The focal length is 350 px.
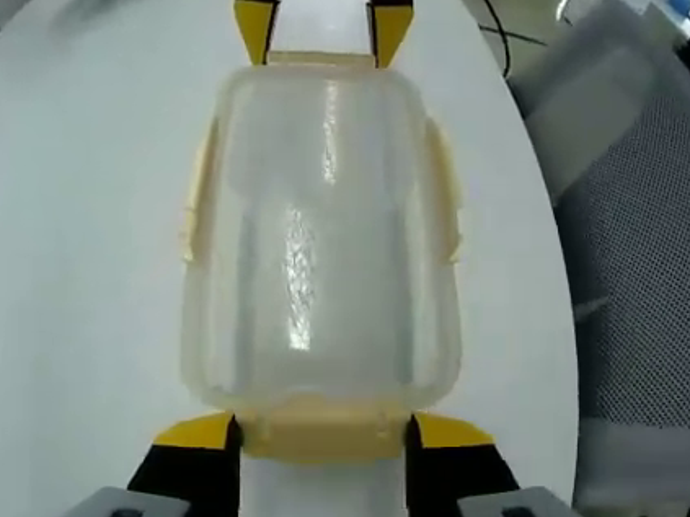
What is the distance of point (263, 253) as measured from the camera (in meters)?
0.194

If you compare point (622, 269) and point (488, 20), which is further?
point (488, 20)

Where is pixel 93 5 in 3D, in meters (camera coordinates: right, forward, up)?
(-0.491, 0.400, 0.497)

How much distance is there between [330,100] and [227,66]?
0.595ft

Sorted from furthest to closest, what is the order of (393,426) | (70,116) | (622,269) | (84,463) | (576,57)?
(70,116)
(576,57)
(622,269)
(84,463)
(393,426)

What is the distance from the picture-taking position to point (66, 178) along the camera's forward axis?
25.4 cm

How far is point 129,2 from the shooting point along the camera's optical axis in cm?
38.7

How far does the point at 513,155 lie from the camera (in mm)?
287

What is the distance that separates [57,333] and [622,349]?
460mm

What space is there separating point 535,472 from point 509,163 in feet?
0.854

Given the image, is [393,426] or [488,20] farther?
[488,20]

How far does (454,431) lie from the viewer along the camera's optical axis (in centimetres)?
9.2

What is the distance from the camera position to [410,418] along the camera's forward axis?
0.112 metres

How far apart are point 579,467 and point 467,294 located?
0.618ft

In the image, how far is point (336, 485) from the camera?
0.608 ft

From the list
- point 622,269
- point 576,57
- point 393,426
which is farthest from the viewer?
point 576,57

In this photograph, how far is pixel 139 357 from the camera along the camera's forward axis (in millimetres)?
205

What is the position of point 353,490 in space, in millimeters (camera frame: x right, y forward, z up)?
(6, 185, -147)

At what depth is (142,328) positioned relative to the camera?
0.213 metres

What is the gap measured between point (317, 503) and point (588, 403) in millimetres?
229

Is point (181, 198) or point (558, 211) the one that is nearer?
point (181, 198)

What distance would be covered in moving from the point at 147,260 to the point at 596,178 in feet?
1.325

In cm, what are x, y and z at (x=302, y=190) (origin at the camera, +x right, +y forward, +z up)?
(-2.6, 20.5, 4.1)
